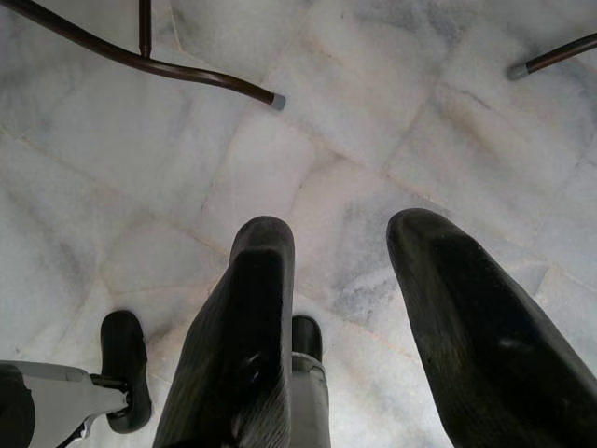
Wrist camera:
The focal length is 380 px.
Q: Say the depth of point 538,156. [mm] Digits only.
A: 665
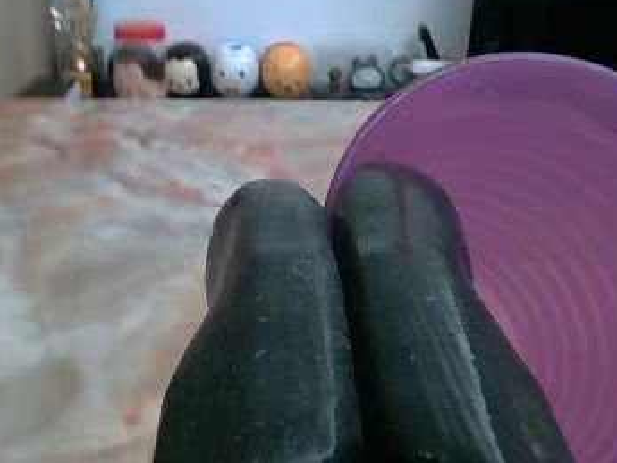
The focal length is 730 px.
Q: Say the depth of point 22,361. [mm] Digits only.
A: 387
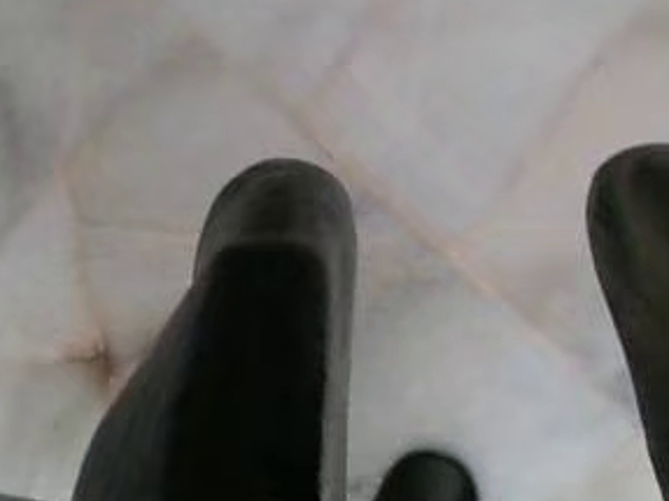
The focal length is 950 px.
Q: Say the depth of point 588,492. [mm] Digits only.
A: 620
